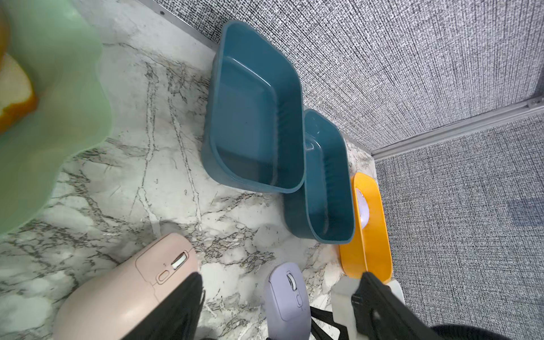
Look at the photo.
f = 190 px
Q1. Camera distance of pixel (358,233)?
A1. 39.4 centimetres

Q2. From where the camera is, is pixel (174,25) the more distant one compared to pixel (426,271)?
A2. No

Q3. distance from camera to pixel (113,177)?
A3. 19.3 centimetres

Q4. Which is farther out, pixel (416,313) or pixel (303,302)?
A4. Pixel (416,313)

